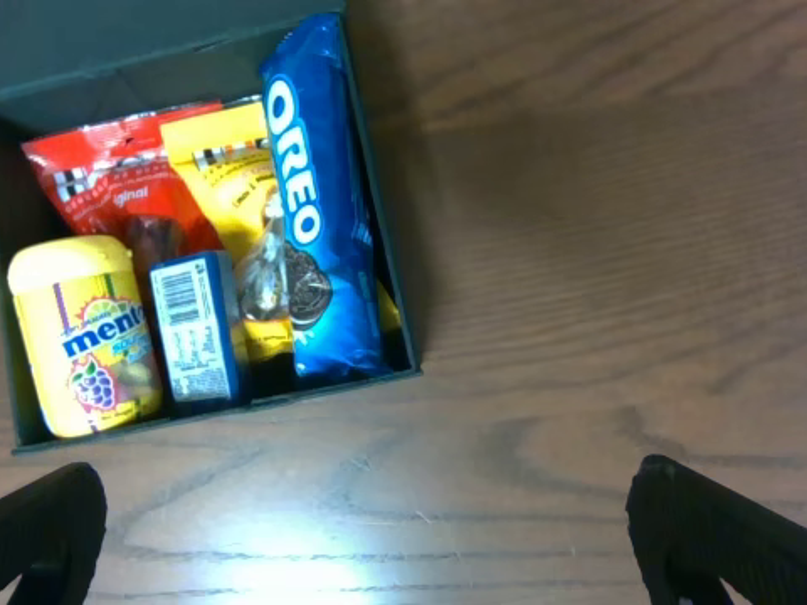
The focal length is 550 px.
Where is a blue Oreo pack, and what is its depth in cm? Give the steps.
Pixel: (327, 219)
Edges: (283, 202), (361, 193)
Apparent size = sqrt((361 - 283)**2 + (202 - 193)**2) = 79 px
Real size ~ 3.6 cm
Depth = focal length * real size / apparent size = 550 * 3.6 / 79 = 25.1 cm
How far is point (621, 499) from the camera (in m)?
0.30
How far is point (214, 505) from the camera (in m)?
0.32
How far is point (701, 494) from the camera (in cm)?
7.8
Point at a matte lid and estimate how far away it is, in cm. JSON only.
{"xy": [58, 42], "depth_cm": 27.8}
